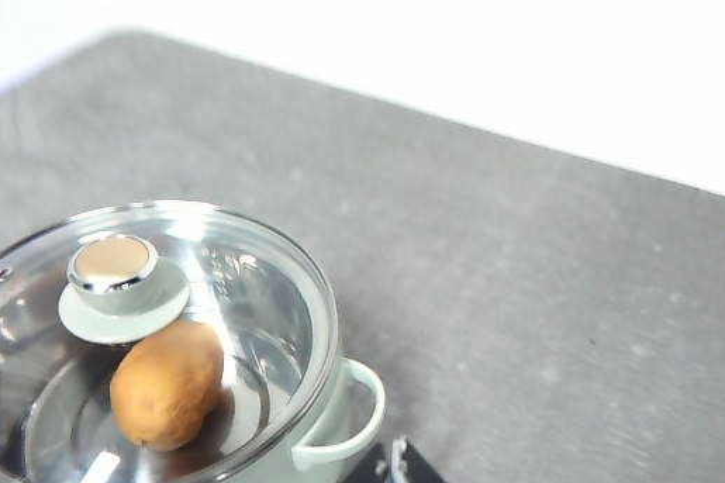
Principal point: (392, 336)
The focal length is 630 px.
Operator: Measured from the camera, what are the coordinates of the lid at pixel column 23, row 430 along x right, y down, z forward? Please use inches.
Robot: (-9.2, 2.3, 15.9)
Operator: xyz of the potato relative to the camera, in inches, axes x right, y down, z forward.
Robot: (-5.6, 1.1, 15.7)
